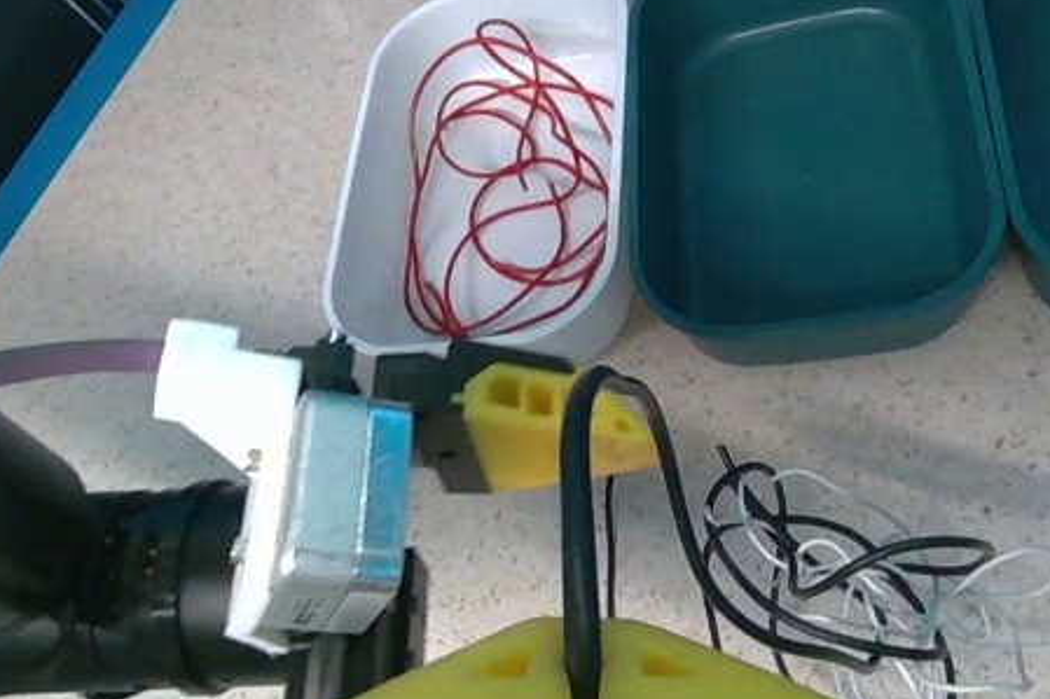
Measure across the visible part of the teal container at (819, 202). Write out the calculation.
Physical span: about 16.3 cm
Edges: (629, 174), (984, 110)
Span in the image = sqrt((984 - 629)^2 + (174 - 110)^2) = 361 px
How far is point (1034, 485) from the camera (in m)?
0.389
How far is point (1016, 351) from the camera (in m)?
0.417
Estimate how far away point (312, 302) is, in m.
0.573
